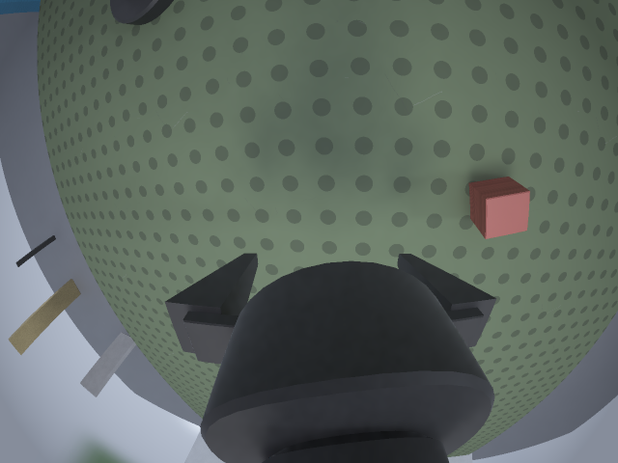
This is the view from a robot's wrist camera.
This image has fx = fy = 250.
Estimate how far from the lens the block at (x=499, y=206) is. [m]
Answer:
0.133 m
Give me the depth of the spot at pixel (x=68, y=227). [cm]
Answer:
140.8 cm
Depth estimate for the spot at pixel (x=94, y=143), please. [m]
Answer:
0.221 m
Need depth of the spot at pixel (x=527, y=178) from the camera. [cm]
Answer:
14.7 cm
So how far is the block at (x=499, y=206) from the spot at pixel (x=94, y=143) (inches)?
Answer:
16.1 in
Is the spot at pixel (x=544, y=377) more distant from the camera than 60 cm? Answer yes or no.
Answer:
no
